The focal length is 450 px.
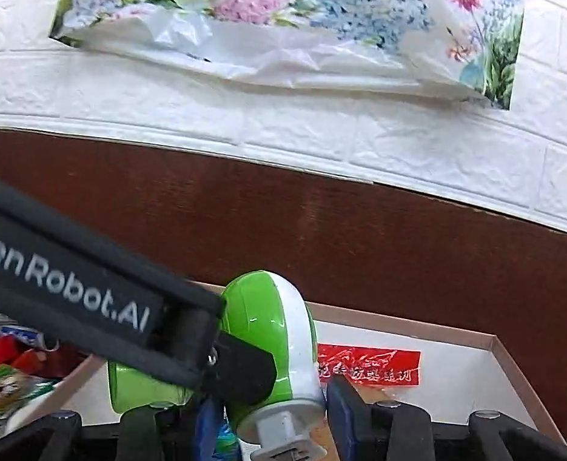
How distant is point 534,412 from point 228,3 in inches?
16.50

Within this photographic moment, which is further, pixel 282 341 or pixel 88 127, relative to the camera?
pixel 88 127

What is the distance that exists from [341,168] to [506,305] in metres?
0.202

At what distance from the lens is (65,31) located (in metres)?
0.384

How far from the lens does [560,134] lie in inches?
15.71

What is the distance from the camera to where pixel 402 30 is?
0.353 meters

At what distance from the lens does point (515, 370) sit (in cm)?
32.0

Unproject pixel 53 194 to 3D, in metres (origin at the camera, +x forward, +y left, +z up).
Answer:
(0.431, 0.239, 0.042)

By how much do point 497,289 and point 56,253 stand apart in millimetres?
400

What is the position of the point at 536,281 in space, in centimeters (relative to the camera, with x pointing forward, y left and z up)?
(38.0, -23.9, -4.3)

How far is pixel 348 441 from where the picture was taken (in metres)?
0.093

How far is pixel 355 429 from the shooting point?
9.4cm

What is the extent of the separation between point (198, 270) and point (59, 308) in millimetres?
357

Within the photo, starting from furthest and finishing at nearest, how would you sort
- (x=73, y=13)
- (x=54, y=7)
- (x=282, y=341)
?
1. (x=54, y=7)
2. (x=73, y=13)
3. (x=282, y=341)

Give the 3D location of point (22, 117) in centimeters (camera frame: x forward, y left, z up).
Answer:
(44.3, 29.3, 13.4)

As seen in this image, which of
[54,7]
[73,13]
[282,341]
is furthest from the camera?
[54,7]

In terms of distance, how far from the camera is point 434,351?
0.388 meters

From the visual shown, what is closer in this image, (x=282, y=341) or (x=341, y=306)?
(x=282, y=341)

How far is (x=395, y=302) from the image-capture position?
0.399 meters

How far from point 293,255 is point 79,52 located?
0.315m

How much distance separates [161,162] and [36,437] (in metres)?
0.363

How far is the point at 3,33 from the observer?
1.417ft

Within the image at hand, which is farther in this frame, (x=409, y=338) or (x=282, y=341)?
(x=409, y=338)
